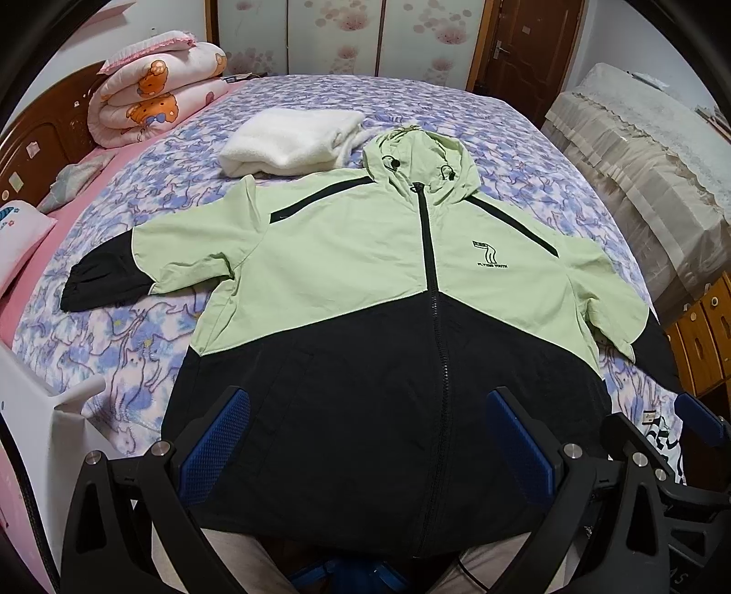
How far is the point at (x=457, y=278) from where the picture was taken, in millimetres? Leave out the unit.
371
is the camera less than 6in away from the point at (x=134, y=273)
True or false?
false
